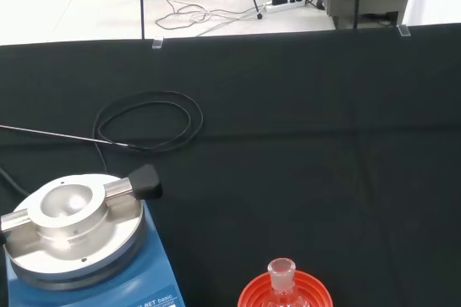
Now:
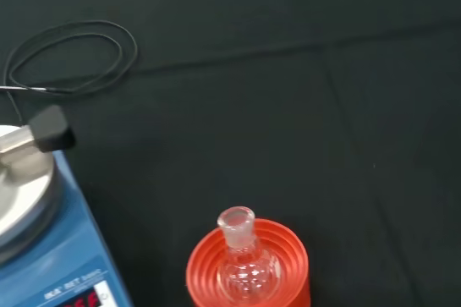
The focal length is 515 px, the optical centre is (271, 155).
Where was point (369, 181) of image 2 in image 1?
[386, 250]
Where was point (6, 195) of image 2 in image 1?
[107, 229]
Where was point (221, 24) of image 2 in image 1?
[273, 105]
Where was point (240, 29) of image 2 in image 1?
[289, 110]
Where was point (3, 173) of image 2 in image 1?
[106, 212]
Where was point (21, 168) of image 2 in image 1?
[118, 210]
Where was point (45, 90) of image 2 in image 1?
[127, 146]
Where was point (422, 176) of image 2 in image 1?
[431, 251]
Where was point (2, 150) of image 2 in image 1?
[108, 194]
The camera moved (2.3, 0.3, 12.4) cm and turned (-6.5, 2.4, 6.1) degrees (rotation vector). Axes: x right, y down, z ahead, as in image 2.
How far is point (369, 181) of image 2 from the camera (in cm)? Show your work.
Match in image 1: (386, 250)
Lens distortion: small
With the camera's turn undone = (386, 250) rotated by (6.5, -2.4, -6.1) degrees = (368, 179)
Shift in y = 179 - 181 = -2 px, too small to triangulate
Depth ~ 51.3 cm
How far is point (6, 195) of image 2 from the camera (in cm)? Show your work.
Match in image 1: (107, 229)
Lens distortion: small
With the camera's turn undone = (107, 229) rotated by (6.5, -2.4, -6.1) degrees = (91, 189)
Shift in x = 91 - 6 = 85 px
Pixels from centre = 91 - 271 = -180 px
Depth = (focal length * move right - pixels from centre * move ahead) / shift = (515 * 2.3 - (-180) * 12.4) / 85 = (1184.5 - (-2232)) / 85 = 3416.5 / 85 = 40.2 cm
